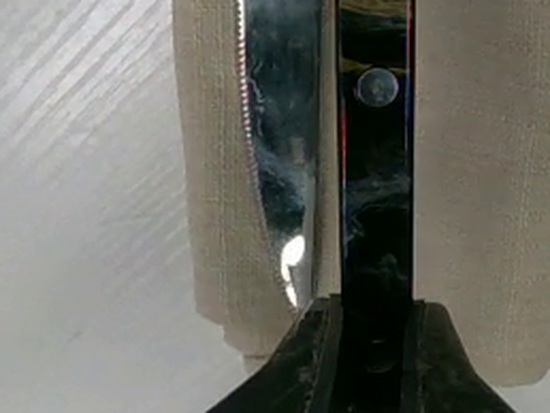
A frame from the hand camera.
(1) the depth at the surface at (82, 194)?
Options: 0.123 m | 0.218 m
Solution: 0.218 m
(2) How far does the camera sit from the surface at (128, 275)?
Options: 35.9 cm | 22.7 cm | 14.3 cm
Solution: 22.7 cm
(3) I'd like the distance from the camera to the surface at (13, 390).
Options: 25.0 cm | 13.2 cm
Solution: 25.0 cm
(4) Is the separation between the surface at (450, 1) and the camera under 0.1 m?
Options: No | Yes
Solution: No
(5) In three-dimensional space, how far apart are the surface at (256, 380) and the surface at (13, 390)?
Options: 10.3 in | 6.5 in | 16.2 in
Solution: 6.5 in
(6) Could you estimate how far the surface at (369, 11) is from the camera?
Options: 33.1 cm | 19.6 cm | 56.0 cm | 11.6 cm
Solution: 11.6 cm
